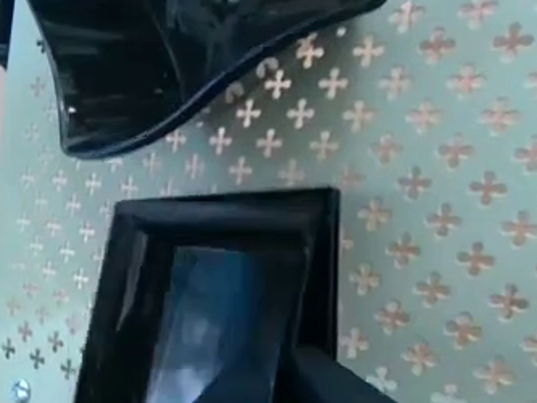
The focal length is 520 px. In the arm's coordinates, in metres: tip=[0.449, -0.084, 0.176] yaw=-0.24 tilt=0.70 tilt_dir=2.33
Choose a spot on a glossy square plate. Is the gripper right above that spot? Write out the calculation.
Glossy square plate: at (210, 311)
Where the gripper would land: (342, 346)
Error right in the image ≈ -0.026 m
Error up in the image ≈ 0.009 m
Image right, in the arm's axes = (cos(yaw), sin(yaw)) = (cos(-0.24), sin(-0.24)) = (0.971, -0.238)
Image up, in the arm's axes = (-sin(yaw), cos(yaw)) = (0.238, 0.971)
Move = error right × image right + error up × image up = -0.026 × (0.971, -0.238) + 0.009 × (0.238, 0.971) = (-0.023, 0.015) m
Goal = tip + move = (0.449, -0.084) + (-0.023, 0.015) = (0.426, -0.069) m
Length of the move = √((-0.023)² + 0.015²) = 0.027 m
Lined up (within 0.02 m)? 0.027 ≥ 0.02, so no
